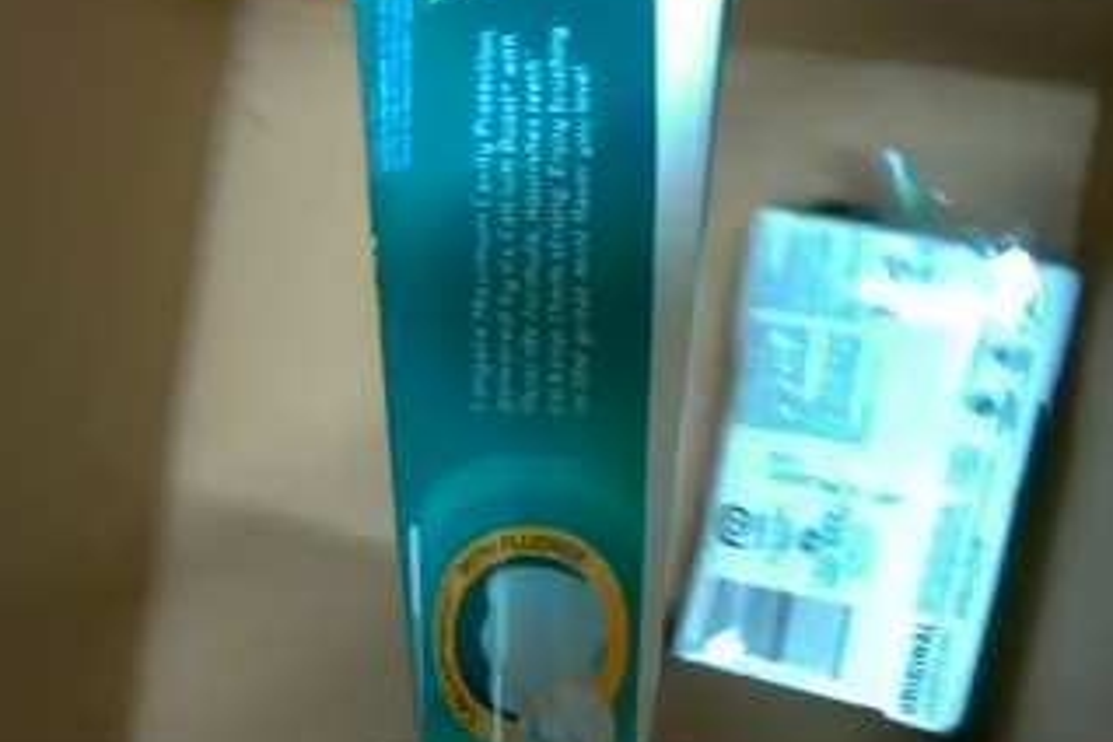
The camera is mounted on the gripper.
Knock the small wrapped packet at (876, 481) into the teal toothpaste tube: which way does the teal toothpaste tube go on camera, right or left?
Left.

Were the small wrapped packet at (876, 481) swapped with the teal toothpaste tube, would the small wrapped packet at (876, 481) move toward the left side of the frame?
Yes.

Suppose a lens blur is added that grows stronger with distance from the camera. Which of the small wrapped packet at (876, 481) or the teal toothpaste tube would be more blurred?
The small wrapped packet.

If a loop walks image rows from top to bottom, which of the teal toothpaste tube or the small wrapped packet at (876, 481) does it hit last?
The small wrapped packet.

